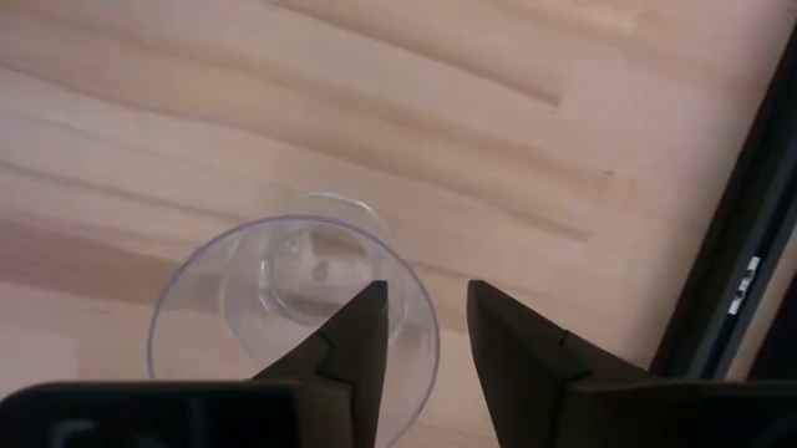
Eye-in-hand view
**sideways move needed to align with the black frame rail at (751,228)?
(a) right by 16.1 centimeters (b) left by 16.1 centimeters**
(a) right by 16.1 centimeters

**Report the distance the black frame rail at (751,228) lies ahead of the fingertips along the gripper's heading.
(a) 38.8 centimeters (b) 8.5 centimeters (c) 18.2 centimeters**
(b) 8.5 centimeters

